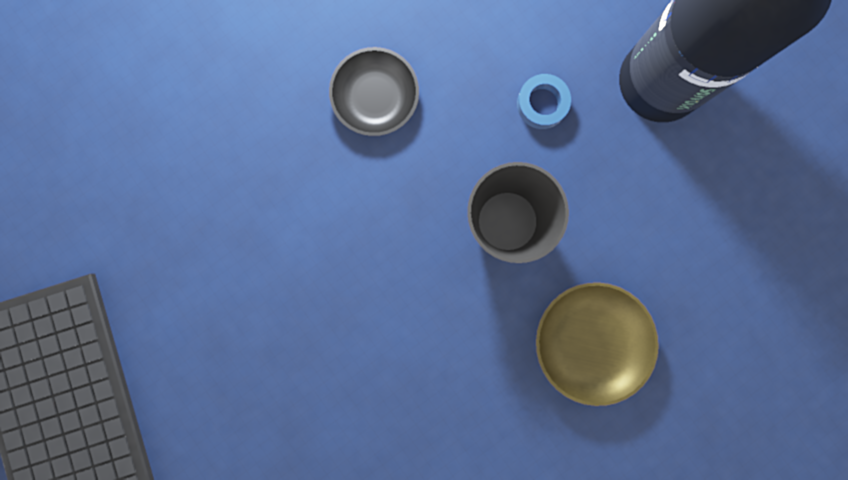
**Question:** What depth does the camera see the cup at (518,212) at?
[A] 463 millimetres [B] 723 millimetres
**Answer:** B

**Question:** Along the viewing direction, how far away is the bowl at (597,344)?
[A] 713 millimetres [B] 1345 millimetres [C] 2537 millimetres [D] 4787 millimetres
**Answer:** A

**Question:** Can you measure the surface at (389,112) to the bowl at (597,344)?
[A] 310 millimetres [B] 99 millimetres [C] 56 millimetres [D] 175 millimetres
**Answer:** A

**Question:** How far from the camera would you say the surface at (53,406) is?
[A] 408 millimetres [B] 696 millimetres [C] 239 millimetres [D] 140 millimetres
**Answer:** B

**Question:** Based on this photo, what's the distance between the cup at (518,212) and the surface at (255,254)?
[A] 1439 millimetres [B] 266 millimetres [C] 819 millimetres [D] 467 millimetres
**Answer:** B

